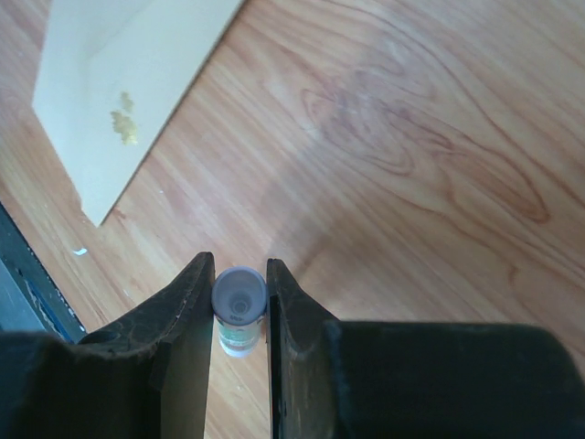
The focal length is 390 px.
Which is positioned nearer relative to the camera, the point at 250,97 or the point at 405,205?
the point at 405,205

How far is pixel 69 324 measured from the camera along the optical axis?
1.389ft

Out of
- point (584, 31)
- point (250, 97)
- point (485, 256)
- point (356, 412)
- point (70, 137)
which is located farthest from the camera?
point (70, 137)

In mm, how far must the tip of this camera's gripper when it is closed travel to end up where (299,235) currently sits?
29

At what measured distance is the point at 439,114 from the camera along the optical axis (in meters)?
0.115

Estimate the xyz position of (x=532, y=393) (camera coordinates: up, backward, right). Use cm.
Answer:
(-1.3, -3.2, 1.8)

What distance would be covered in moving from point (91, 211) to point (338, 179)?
213 mm

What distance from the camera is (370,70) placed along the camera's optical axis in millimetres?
122

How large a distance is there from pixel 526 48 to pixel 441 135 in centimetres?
2.8

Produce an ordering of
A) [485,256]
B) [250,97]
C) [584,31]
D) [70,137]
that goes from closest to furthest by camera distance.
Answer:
1. [584,31]
2. [485,256]
3. [250,97]
4. [70,137]

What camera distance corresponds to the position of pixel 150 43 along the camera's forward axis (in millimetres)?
174

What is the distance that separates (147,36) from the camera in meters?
0.173

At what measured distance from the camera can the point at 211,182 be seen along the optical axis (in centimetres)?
18.6

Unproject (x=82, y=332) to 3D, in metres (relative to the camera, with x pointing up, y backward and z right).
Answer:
(-0.121, -0.401, -0.225)

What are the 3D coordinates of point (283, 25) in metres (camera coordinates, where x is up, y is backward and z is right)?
(0.067, -0.134, -0.003)

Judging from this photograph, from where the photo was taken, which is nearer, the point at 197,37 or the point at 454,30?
the point at 454,30

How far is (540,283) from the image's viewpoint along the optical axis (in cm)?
11.5

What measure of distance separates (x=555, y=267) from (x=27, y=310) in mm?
621

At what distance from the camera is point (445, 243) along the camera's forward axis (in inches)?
5.02

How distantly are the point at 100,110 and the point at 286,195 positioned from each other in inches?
5.43

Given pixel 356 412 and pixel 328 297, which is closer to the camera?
pixel 356 412

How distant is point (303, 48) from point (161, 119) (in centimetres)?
8.9

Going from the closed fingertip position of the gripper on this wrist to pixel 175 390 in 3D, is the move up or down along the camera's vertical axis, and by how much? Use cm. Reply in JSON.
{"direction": "down", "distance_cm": 1.7}

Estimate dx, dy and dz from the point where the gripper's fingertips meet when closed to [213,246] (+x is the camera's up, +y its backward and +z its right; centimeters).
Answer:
(0.3, -5.4, -2.2)

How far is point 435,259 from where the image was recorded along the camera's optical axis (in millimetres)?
131

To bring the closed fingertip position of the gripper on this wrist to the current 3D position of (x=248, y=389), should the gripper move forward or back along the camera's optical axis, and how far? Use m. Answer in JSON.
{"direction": "forward", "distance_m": 0.082}

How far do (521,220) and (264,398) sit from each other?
169 mm
